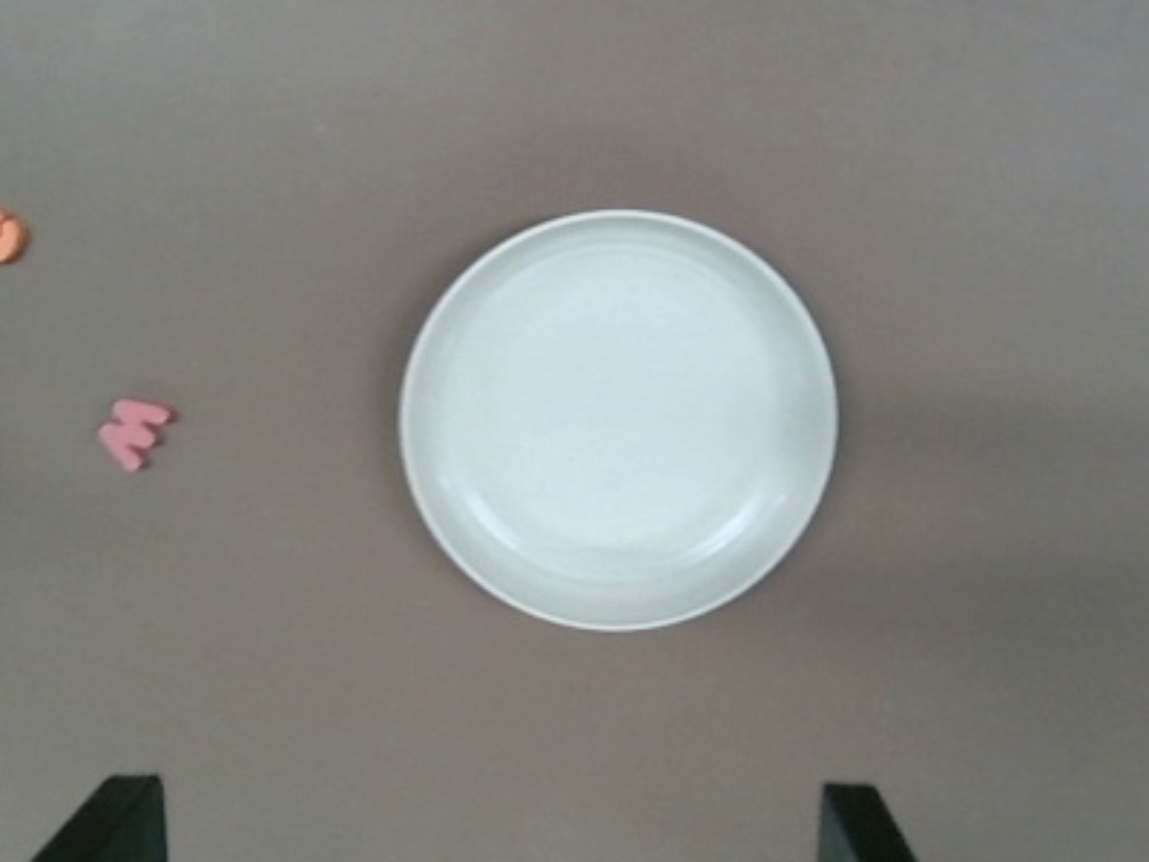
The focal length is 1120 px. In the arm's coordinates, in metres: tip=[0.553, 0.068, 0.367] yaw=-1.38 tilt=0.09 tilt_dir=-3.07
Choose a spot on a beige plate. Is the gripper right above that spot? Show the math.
Beige plate: pixel (619, 420)
Spot straight below the gripper: (553, 369)
Gap right in the picture ≈ 0.031 m
Gap up in the picture ≈ -0.026 m
Picture right, in the arm's axes = (cos(yaw), sin(yaw)) = (cos(-1.38), sin(-1.38)) = (0.190, -0.982)
Picture up, in the arm's axes = (-sin(yaw), cos(yaw)) = (0.982, 0.190)
Move = gap right · picture right + gap up · picture up = 0.031 · (0.190, -0.982) + (-0.026) · (0.982, 0.190) = (-0.020, -0.035) m
Target = tip + move = (0.553, 0.068) + (-0.020, -0.035) = (0.533, 0.033) m
Length of the move = √((-0.020)² + (-0.035)²) = 0.040 m
Lined up (within 0.02 m)? 0.040 ≥ 0.02, so no
